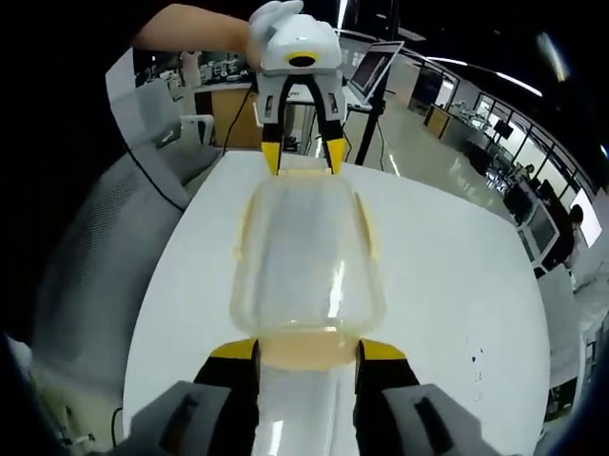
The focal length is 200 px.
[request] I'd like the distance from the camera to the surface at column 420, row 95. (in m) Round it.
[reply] about 3.70 m
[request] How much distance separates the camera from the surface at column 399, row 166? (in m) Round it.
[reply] about 2.12 m
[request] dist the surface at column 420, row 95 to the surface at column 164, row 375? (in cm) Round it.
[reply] about 646 cm
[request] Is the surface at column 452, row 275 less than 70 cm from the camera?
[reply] yes
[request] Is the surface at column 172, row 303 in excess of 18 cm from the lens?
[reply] yes
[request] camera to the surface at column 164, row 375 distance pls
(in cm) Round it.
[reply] about 18 cm
